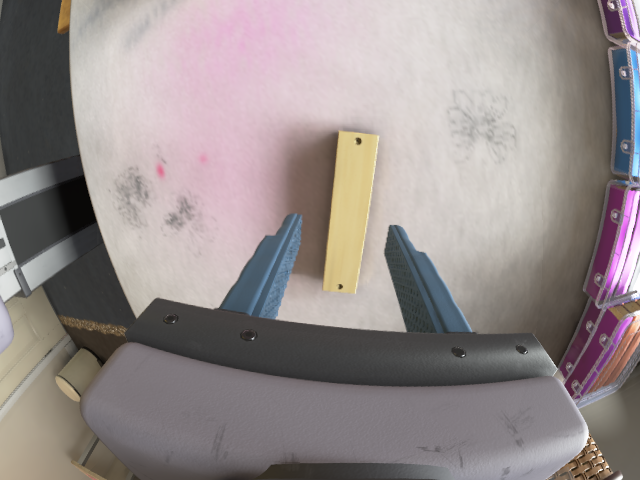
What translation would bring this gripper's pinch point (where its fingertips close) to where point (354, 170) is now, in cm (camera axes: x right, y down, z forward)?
(1.2, -5.5, 2.8)

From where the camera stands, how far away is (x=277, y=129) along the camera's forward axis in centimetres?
24.6

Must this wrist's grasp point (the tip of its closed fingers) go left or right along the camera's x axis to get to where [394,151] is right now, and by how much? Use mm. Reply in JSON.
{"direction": "right", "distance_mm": 51}

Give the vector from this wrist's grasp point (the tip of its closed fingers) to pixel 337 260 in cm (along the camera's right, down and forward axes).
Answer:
(-0.1, 2.4, 6.2)

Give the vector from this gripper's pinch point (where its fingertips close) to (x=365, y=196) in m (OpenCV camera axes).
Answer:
(0.022, -0.034, 0.036)

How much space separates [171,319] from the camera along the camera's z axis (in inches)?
2.80

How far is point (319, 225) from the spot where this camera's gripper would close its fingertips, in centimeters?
7.5

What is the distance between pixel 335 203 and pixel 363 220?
3.0cm

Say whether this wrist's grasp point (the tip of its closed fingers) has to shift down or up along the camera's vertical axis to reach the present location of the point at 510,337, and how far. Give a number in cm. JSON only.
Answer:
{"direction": "down", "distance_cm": 3.6}

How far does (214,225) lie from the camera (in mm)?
287

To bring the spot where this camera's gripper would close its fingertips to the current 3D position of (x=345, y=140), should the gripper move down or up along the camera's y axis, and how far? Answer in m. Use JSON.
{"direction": "up", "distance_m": 0.079}

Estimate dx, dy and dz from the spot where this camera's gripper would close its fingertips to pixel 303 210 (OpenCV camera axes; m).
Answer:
(-0.034, -0.025, 0.067)

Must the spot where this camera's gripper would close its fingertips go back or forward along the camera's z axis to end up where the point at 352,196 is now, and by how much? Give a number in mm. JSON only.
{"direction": "forward", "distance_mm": 37}

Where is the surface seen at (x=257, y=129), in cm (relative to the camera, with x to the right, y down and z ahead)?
(-5.8, -10.3, 24.7)

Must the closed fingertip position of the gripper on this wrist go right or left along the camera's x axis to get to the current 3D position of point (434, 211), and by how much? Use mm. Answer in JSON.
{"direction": "right", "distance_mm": 96}

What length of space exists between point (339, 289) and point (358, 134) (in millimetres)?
150

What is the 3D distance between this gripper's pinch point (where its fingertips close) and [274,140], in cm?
11.5

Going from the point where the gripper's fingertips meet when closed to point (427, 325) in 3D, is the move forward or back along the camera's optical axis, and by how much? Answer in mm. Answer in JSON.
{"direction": "back", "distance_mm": 105}

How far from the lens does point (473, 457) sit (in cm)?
3.9

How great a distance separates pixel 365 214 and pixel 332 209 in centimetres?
3.0
